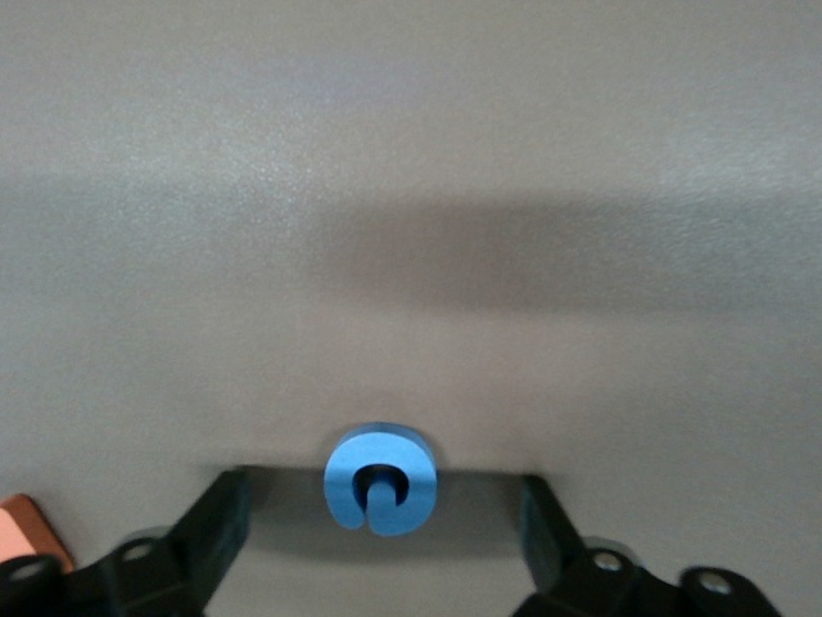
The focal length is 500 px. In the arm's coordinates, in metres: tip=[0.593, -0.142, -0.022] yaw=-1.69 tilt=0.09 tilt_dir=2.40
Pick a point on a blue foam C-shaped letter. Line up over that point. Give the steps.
Blue foam C-shaped letter: pixel (379, 480)
Where the gripper would land: (383, 502)
Gap right in the image ≈ 0.002 m
Gap up in the image ≈ 0.019 m
Image right, in the arm's axes = (cos(yaw), sin(yaw)) = (cos(-1.69), sin(-1.69)) = (-0.119, -0.993)
Image up, in the arm's axes = (-sin(yaw), cos(yaw)) = (0.993, -0.119)
Move = gap right * image right + gap up * image up = 0.002 * (-0.119, -0.993) + 0.019 * (0.993, -0.119) = (0.019, -0.004) m
Target = tip + move = (0.593, -0.142) + (0.019, -0.004) = (0.612, -0.146) m
Length of the move = sqrt(0.019^2 + (-0.004)^2) = 0.019 m
Lined up to begin with (within 0.02 m)? 0.019 < 0.02, so yes
